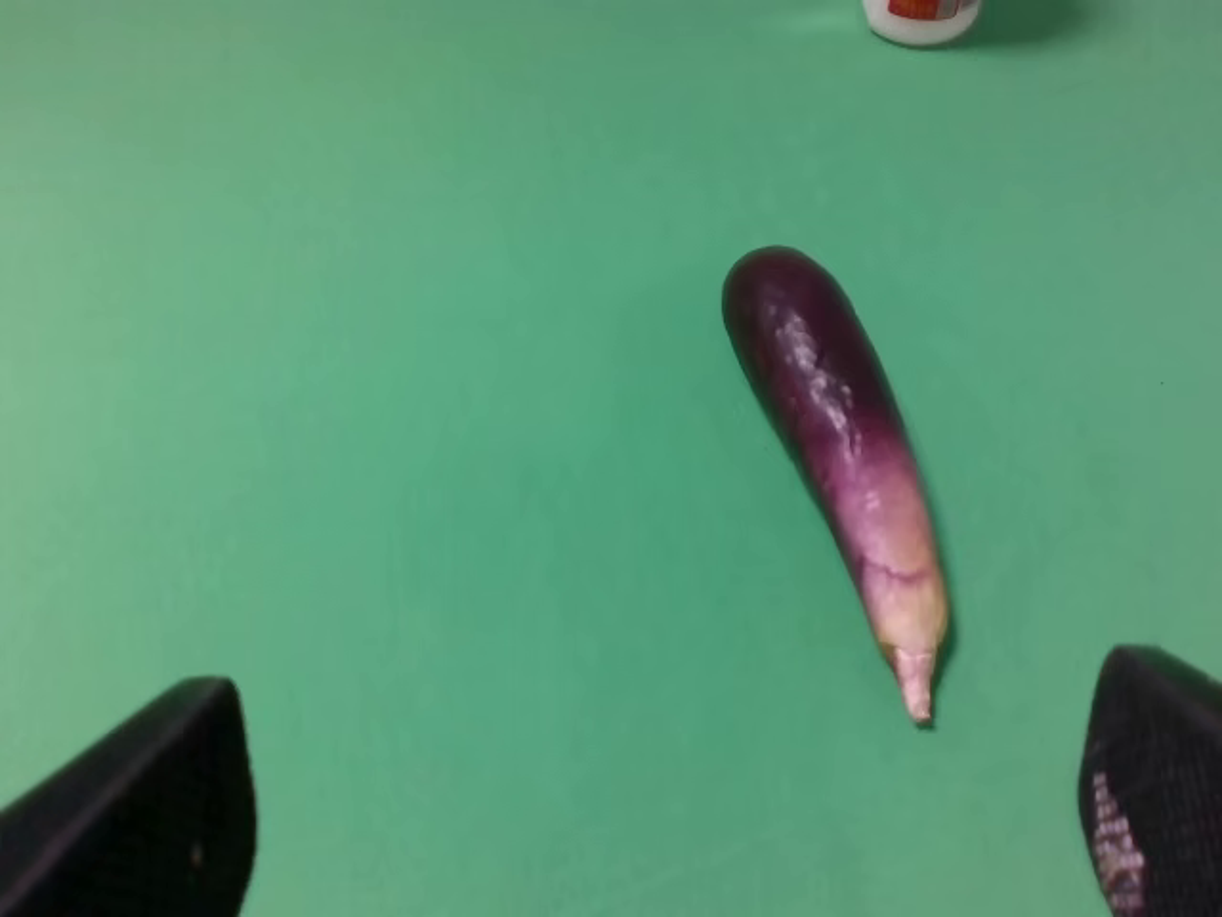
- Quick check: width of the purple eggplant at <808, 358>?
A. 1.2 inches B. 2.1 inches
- A
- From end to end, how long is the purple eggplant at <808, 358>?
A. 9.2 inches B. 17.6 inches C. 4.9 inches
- C
